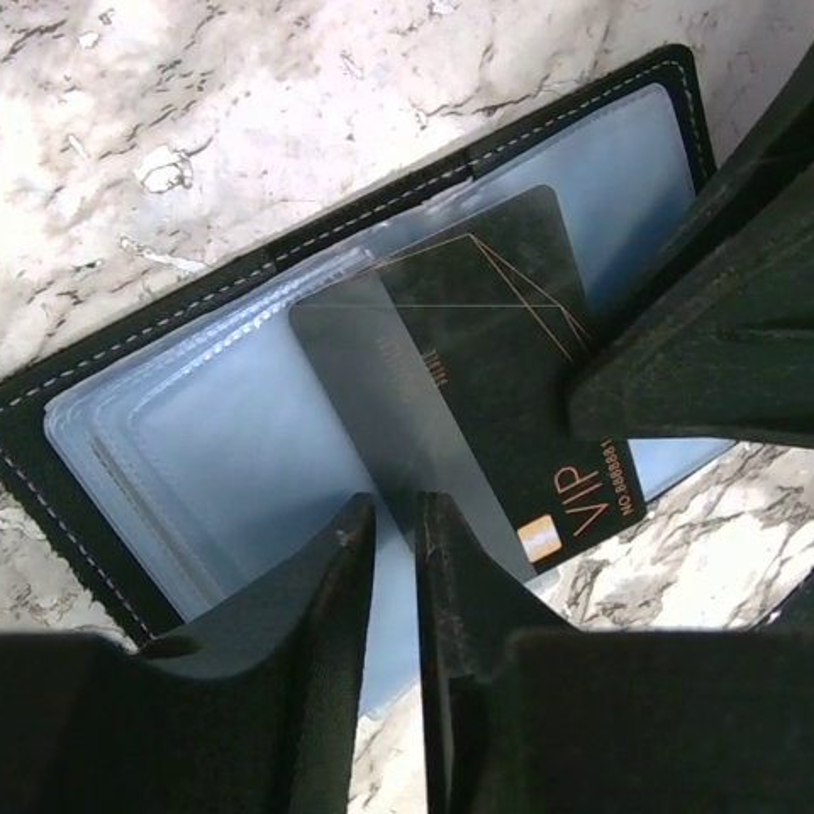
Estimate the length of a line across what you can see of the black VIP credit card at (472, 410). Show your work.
Real size ≈ 5.1 cm
Endpoints: (364, 463), (589, 355)
Size in pixels = √((589 − 364)² + (463 − 355)²) = 250 px
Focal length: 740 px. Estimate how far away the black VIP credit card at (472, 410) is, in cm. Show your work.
Distance from the camera = focal length × real size / size in pixels = 740 × 5.1 / 250 = 15.1 cm
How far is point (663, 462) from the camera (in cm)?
18.5
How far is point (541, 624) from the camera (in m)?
0.081
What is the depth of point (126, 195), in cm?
12.2
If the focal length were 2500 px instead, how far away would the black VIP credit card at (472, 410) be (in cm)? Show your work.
Distance from the camera = focal length × real size / size in pixels = 2500 × 5.1 / 250 = 51.0 cm
